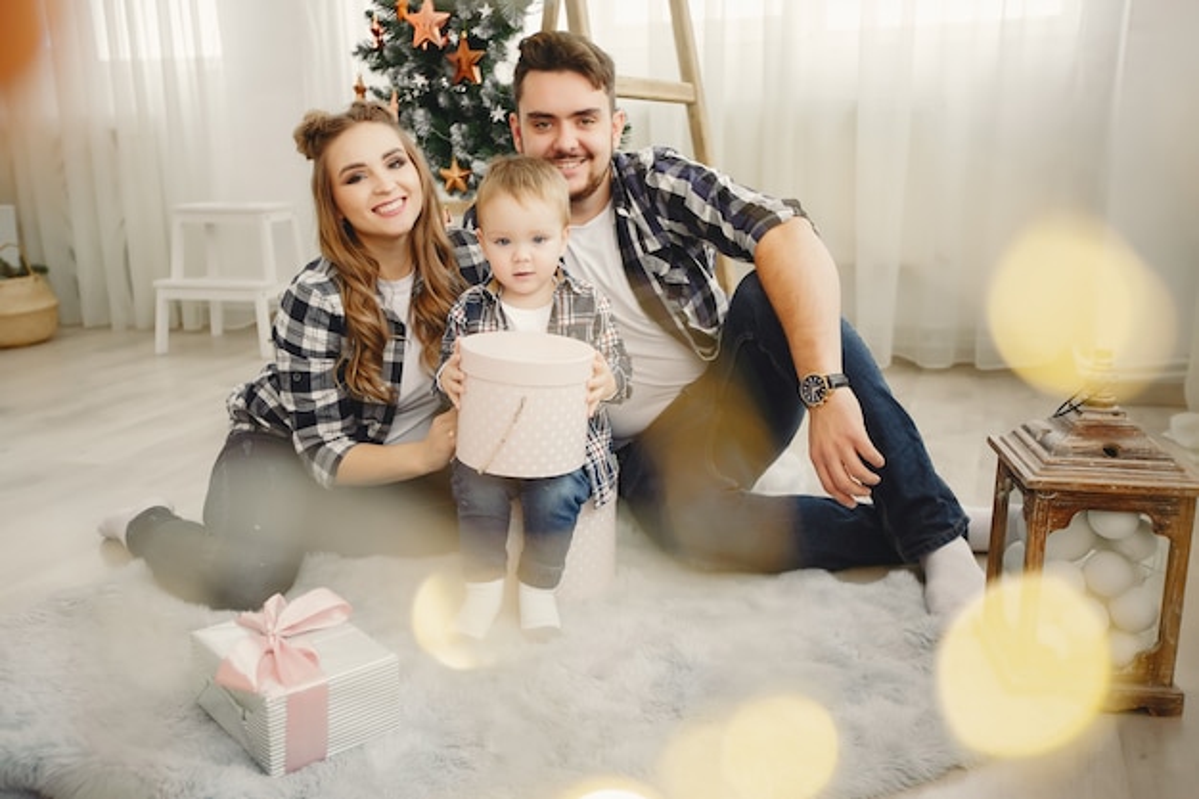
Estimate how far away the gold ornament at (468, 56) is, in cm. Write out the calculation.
Opposite edges: (463, 34), (463, 82)
Physical size ≈ 11.9 cm
Apparent size = 82 - 34 = 48 px
Focal length ≈ 1030 px
Distance from the camera = focal length · physical size / apparent size = 1030 · 11.9 / 48 = 255.4 cm
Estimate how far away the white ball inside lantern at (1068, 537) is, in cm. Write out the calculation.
Opposite edges: (1046, 560), (1090, 527)
Physical size ≈ 6.0 cm
Apparent size = √((1090 - 1046)² + (560 - 527)²) = 55 px
Distance from the camera = focal length · physical size / apparent size = 1030 · 6.0 / 55 = 112.4 cm
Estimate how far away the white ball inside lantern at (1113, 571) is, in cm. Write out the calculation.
Opposite edges: (1083, 575), (1137, 575)
Physical size ≈ 5.9 cm
Apparent size = 1137 - 1083 = 54 px
Distance from the camera = focal length · physical size / apparent size = 1030 · 5.9 / 54 = 112.5 cm
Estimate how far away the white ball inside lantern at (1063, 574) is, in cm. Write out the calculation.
Opposite edges: (1044, 564), (1085, 584)
Physical size ≈ 5.0 cm
Apparent size = √((1085 - 1044)² + (584 - 564)²) = 46 px
Distance from the camera = focal length · physical size / apparent size = 1030 · 5.0 / 46 = 112.0 cm
